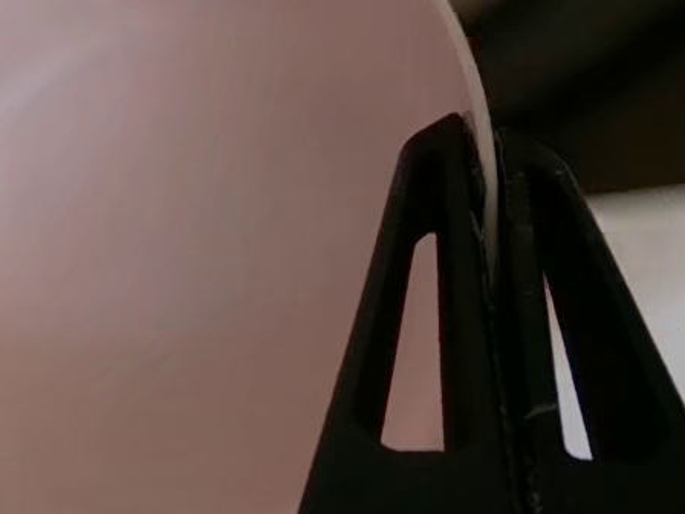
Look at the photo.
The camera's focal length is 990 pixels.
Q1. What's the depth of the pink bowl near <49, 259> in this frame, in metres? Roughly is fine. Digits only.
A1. 0.19

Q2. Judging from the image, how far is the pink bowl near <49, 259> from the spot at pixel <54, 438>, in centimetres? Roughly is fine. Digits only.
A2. 4

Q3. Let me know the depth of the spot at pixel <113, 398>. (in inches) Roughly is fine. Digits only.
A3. 8

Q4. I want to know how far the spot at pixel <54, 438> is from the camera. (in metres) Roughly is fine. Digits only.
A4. 0.20

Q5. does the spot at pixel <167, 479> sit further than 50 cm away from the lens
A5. No

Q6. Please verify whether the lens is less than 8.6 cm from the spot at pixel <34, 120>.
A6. No

